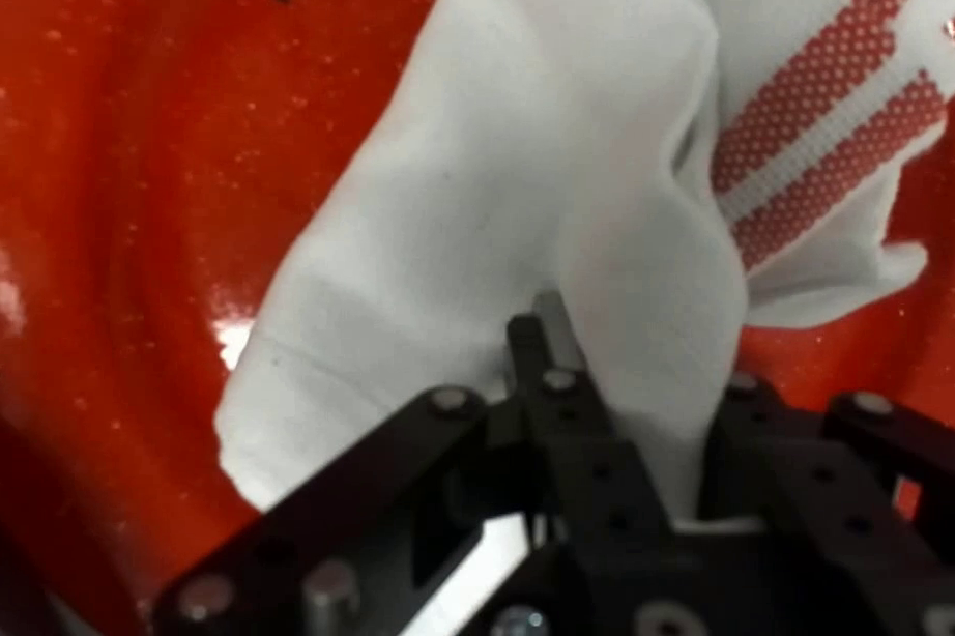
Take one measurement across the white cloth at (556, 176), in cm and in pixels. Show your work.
True size ≈ 10.2 cm
Opposite edges: (399, 84), (812, 327)
Size in pixels = √((812 − 399)² + (327 − 84)²) = 479 px
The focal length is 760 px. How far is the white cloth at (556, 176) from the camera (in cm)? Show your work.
Distance from the camera = focal length × true size / size in pixels = 760 × 10.2 / 479 = 16.2 cm
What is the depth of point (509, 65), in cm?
14.6
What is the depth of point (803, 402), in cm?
19.7
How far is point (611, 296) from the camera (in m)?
0.132
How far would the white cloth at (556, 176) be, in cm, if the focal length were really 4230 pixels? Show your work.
Distance from the camera = focal length × true size / size in pixels = 4230 × 10.2 / 479 = 90.1 cm
